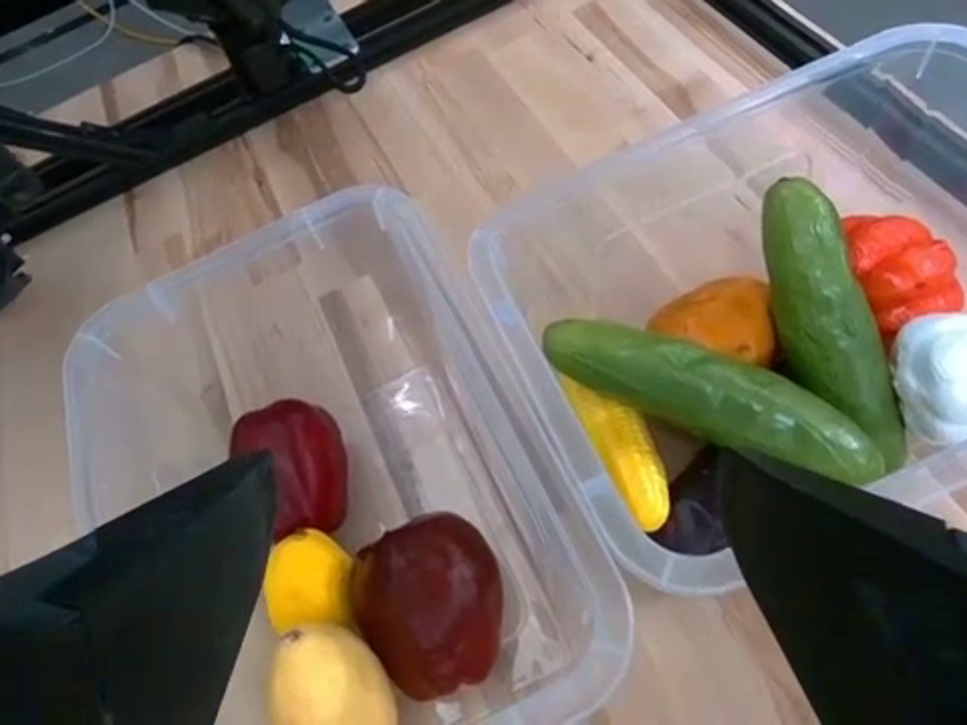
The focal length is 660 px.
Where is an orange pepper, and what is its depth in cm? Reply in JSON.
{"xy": [903, 260], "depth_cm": 32.5}
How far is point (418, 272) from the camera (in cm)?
30.3
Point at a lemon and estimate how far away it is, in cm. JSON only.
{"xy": [307, 572], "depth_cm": 34.6}
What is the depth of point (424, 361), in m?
0.45
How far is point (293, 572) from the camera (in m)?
0.35
